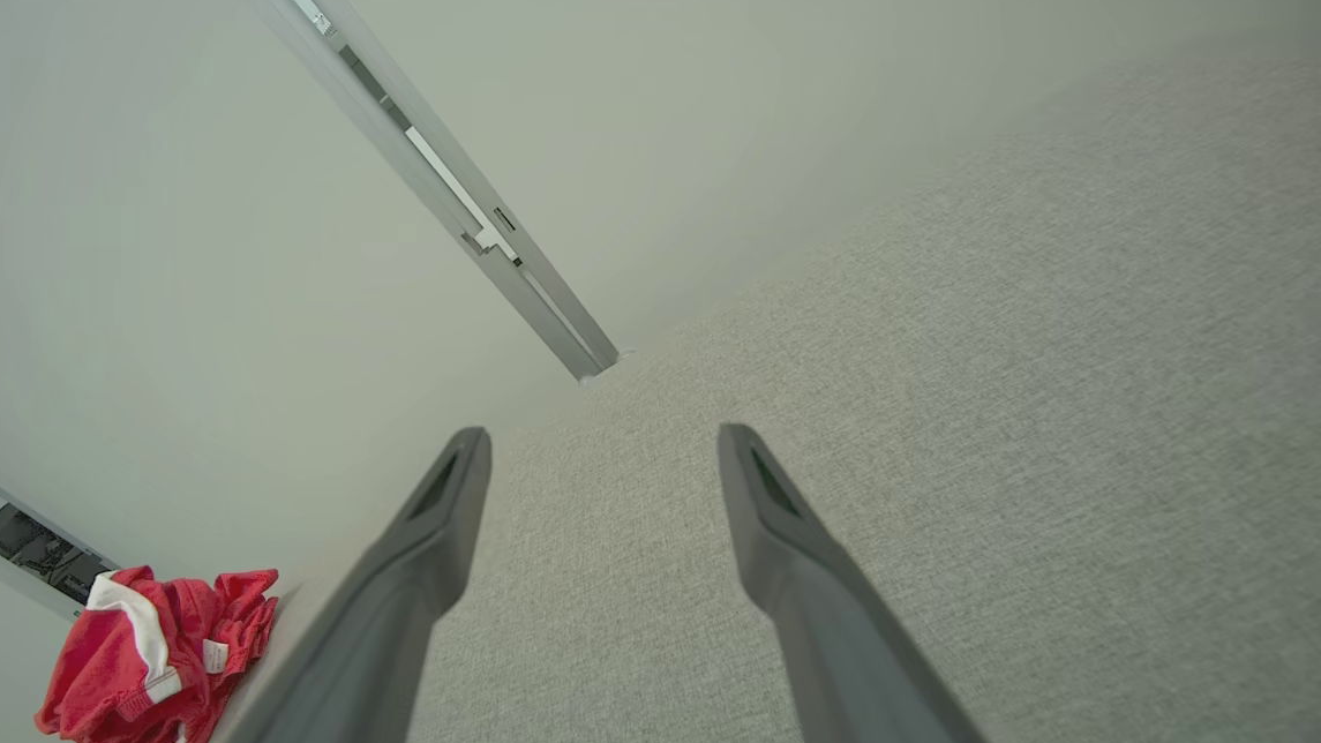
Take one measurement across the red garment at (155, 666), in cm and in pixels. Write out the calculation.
True span ≈ 13.7 cm
Opposite edges: (74, 626), (225, 702)
Span in the image = sqrt((225 - 74)^2 + (702 - 626)^2) = 169 px
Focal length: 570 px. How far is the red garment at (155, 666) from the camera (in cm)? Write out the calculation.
Distance from the camera = focal length * true span / span in the image = 570 * 13.7 / 169 = 46.2 cm
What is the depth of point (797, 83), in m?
0.63
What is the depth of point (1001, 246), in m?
0.29
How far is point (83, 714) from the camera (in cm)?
42.0
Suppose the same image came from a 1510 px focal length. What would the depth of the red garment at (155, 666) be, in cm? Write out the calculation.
Distance from the camera = focal length * true span / span in the image = 1510 * 13.7 / 169 = 122.4 cm
